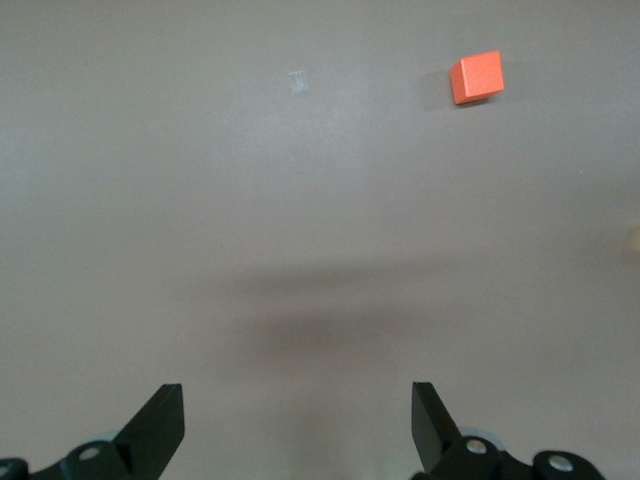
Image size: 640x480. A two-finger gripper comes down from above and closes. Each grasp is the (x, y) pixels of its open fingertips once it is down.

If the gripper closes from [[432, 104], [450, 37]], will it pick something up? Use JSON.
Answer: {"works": false, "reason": "slips"}

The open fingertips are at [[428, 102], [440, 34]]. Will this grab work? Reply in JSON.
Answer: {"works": false, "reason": "misses"}

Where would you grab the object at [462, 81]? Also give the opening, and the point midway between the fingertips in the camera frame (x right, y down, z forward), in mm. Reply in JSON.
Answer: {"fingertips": [[463, 49], [479, 111]], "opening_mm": 84, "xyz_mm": [201, -221, 521]}

